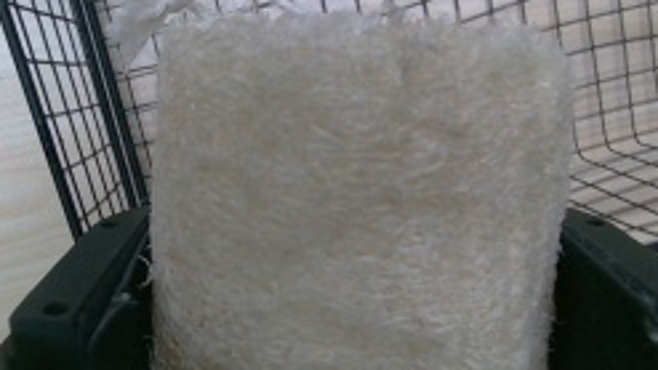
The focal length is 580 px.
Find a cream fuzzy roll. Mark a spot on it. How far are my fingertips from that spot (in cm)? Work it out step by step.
Where the fingertips would meet: pixel (339, 246), depth ≈ 11.4 cm
Cream fuzzy roll: pixel (363, 147), depth ≈ 6.8 cm
Ahead = object depth − fingertip depth = 6.8 − 11.4 = -4.6 cm
Right of the fingertips ≈ -0.1 cm
Down from the fingertips ≈ -1.5 cm
Straight-line distance = √(ahead² + right² + down²) = √((-4.6)² + (-0.1)² + (-1.5)²) = 4.8 cm
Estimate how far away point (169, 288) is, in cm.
7.7
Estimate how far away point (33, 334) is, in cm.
6.6
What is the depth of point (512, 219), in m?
0.07
